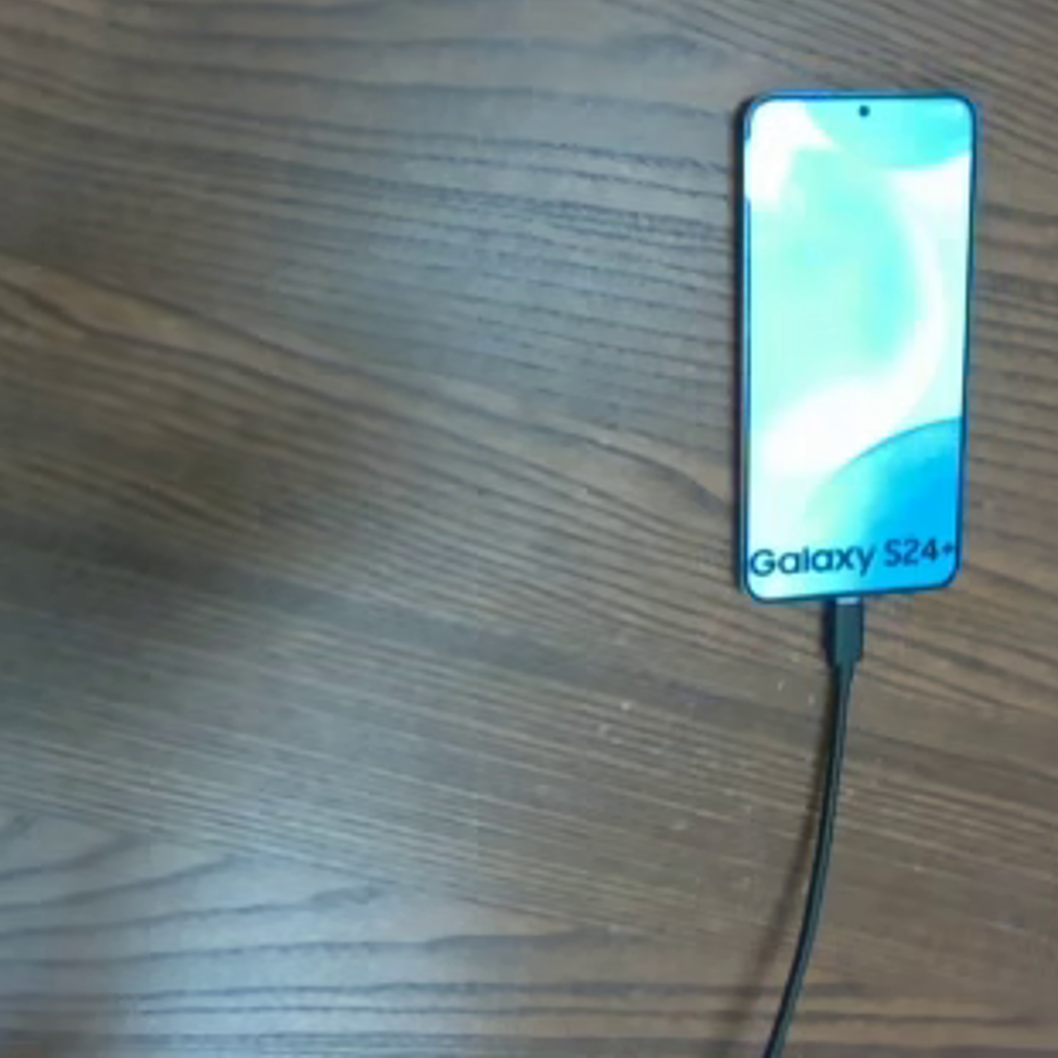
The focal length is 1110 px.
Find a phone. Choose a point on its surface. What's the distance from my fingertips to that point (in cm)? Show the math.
Where the fingertips would meet: at (468, 838), depth ~ 9.5 cm
Phone: at (861, 158), depth ~ 33.5 cm
Forward = object depth - fingertip depth = 33.5 - 9.5 = 24.0 cm
Right of the fingertips ~ 11.6 cm
Down from the fingertips ~ -12.1 cm
Distance = sqrt(forward**2 + right**2 + down**2) = sqrt(24.0**2 + 11.6**2 + (-12.1)**2) = 29.3 cm
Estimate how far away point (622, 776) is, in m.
0.367
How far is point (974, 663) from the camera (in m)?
0.381
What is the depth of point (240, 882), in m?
0.353
